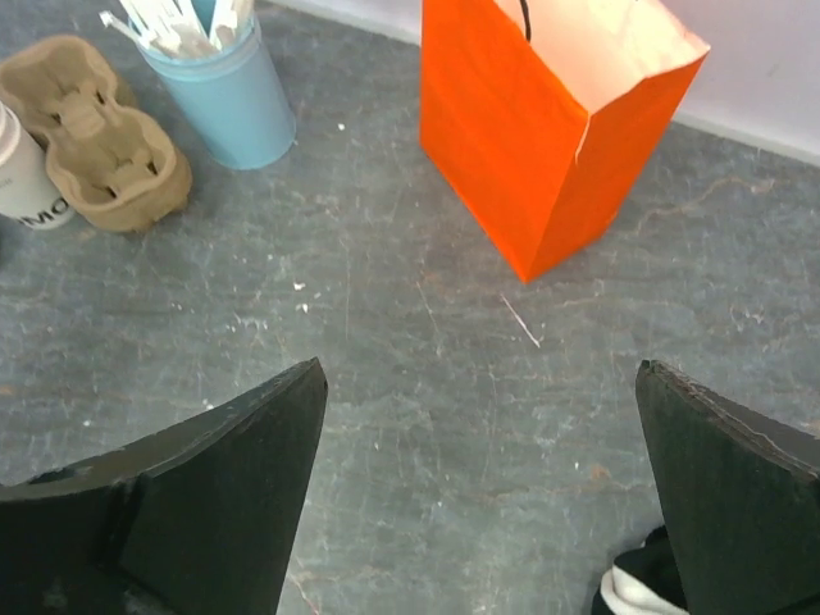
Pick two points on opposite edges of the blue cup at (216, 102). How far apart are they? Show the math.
Physical size: about 9.8 cm
Edges: (183, 115), (278, 79)
Apparent size = sqrt((278 - 183)^2 + (115 - 79)^2) = 102 px
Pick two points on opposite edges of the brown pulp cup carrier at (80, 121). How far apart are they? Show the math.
Physical size: about 22.2 cm
Edges: (23, 50), (158, 219)
Apparent size = sqrt((158 - 23)^2 + (219 - 50)^2) = 216 px
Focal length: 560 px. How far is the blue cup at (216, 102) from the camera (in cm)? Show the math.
Depth = focal length * physical size / apparent size = 560 * 9.8 / 102 = 53.8 cm
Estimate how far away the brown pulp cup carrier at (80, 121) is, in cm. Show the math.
Depth = focal length * physical size / apparent size = 560 * 22.2 / 216 = 57.6 cm
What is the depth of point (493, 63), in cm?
40.6
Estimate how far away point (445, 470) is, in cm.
51.7
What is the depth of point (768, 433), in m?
0.092
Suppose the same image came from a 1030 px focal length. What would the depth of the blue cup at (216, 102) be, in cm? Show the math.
Depth = focal length * physical size / apparent size = 1030 * 9.8 / 102 = 99.0 cm
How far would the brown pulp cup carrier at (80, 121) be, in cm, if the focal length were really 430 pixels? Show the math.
Depth = focal length * physical size / apparent size = 430 * 22.2 / 216 = 44.2 cm
